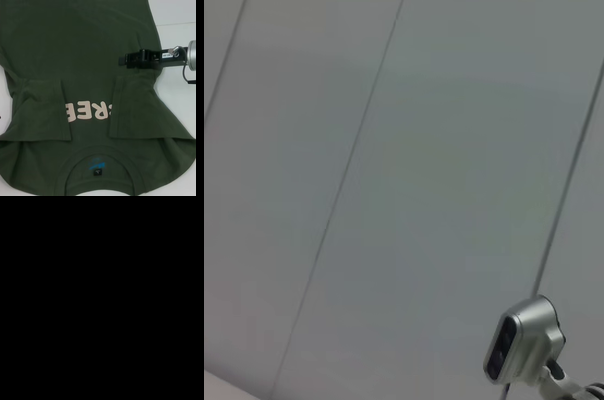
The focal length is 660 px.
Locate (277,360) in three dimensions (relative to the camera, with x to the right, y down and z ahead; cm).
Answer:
(-20.1, 25.5, 105.5)

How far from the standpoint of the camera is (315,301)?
1051 millimetres

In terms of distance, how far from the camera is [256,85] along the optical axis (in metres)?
1.209

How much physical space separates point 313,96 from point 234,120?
0.561ft

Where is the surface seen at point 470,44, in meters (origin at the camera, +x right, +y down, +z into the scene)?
(0.103, -0.242, 1.040)

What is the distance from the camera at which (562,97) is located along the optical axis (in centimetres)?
95.6

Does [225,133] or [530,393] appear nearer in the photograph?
[530,393]

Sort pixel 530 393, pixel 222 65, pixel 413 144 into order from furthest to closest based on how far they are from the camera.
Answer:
pixel 222 65 > pixel 413 144 > pixel 530 393

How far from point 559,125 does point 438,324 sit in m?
0.330

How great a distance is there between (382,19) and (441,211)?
1.175ft

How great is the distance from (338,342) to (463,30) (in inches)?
20.70

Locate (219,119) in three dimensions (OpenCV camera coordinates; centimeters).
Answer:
(-34.1, -15.0, 122.8)

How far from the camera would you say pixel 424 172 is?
40.24 inches

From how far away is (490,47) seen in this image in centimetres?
102.4

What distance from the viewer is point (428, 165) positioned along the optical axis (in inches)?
40.25

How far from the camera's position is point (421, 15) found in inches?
43.00

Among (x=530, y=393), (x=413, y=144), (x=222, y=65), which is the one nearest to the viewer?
(x=530, y=393)

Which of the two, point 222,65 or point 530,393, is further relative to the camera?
point 222,65

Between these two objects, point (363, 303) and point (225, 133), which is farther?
point (225, 133)

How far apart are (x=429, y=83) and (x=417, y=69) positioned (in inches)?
1.34

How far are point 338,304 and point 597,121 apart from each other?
1.537 feet

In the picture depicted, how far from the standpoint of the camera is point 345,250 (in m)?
1.050

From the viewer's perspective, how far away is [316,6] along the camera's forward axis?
119.0 cm
